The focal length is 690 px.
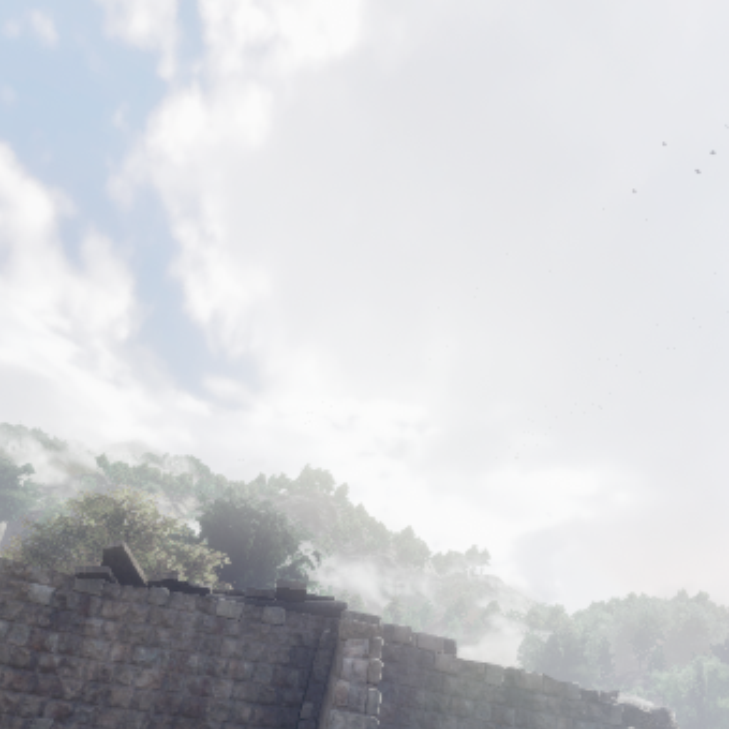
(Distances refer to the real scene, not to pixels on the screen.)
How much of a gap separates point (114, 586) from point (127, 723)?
281 centimetres

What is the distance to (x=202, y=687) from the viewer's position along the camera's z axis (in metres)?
14.2

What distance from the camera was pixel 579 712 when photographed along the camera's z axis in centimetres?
1495

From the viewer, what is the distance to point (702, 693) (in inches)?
2354

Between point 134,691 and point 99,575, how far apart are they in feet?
8.25

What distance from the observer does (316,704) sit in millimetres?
14048

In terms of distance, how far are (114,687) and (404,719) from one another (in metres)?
6.13

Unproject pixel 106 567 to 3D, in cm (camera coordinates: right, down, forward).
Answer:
(-539, 444, 1469)

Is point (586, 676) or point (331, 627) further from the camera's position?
point (586, 676)

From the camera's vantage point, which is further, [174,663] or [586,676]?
[586,676]

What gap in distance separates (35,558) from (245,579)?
15.5 metres

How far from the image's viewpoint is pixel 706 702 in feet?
198

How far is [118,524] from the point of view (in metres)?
28.9

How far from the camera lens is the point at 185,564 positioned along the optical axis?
2849cm

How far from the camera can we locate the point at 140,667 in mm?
14252

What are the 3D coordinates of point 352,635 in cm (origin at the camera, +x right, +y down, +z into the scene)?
(-17, 498, 1193)

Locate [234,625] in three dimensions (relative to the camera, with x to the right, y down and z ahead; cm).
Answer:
(-279, 586, 1485)

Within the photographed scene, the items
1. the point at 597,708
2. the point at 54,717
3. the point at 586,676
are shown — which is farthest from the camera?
the point at 586,676

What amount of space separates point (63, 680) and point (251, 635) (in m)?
3.78

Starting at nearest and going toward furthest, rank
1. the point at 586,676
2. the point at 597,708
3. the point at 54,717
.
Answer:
the point at 54,717 → the point at 597,708 → the point at 586,676

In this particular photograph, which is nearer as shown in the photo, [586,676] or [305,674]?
[305,674]

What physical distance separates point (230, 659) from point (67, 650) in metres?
3.27

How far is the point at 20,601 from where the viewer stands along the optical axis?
1449 cm
